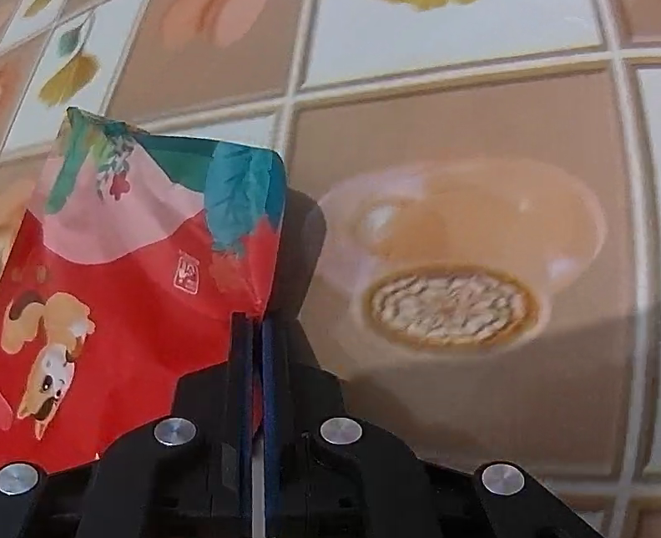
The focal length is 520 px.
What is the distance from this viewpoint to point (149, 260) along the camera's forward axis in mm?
139

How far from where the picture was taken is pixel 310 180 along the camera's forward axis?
0.140 meters

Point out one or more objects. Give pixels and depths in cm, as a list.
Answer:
- red snack bag (101, 325): 14.5 cm

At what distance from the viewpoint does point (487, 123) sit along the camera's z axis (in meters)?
0.120

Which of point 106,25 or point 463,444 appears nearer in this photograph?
point 463,444

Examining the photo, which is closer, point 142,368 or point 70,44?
point 142,368

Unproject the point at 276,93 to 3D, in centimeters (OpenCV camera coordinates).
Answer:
(-1.7, -5.6, 15.6)

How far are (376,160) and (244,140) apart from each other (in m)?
0.047

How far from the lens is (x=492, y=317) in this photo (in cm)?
10.8

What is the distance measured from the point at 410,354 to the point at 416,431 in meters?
0.017

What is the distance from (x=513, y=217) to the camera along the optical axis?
11.2 cm

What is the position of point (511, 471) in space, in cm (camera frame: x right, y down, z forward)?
(2.9, 3.3, 7.4)

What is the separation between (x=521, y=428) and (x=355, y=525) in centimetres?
4.4

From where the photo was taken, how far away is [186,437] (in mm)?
78

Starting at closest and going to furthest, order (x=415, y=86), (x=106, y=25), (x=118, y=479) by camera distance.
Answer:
(x=118, y=479) → (x=415, y=86) → (x=106, y=25)

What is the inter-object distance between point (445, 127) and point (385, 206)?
0.084 ft

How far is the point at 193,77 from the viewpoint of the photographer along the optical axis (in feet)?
0.583

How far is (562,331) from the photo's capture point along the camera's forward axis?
100mm
